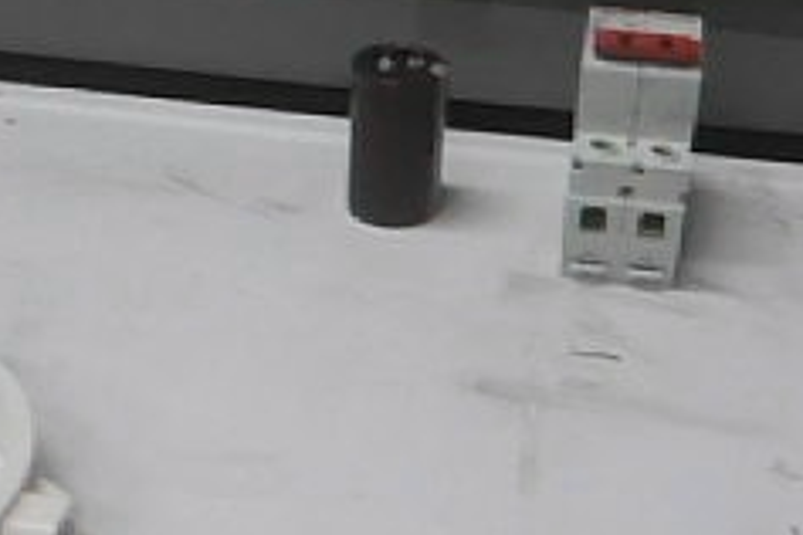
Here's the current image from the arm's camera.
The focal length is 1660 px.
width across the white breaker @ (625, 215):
0.034 m
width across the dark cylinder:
0.028 m
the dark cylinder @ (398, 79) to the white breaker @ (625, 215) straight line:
0.079 m
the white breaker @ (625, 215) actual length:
0.078 m
